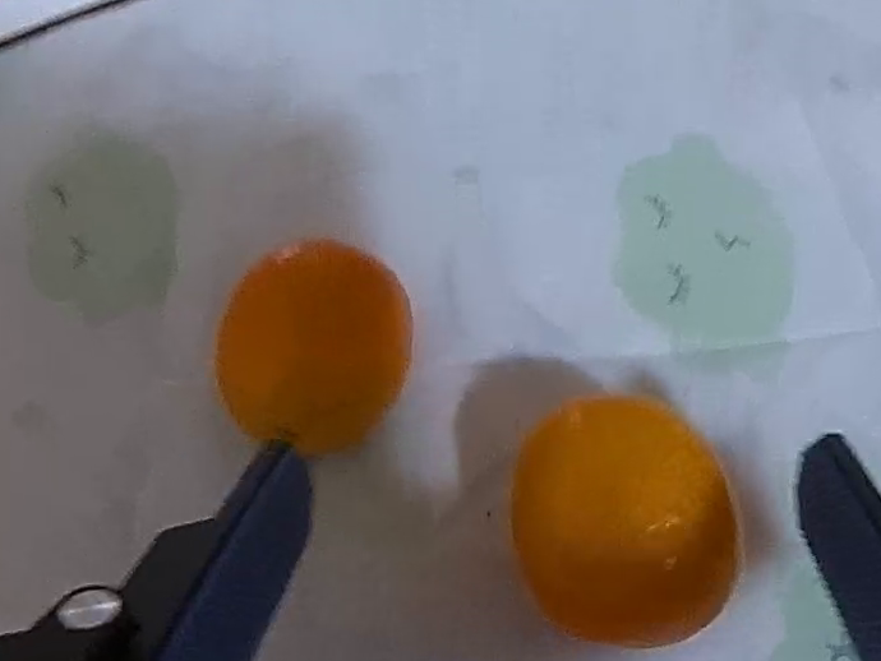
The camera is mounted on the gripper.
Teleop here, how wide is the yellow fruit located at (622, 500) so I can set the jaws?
It measures about 4 cm.
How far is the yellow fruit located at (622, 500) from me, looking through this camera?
11 cm from the camera.
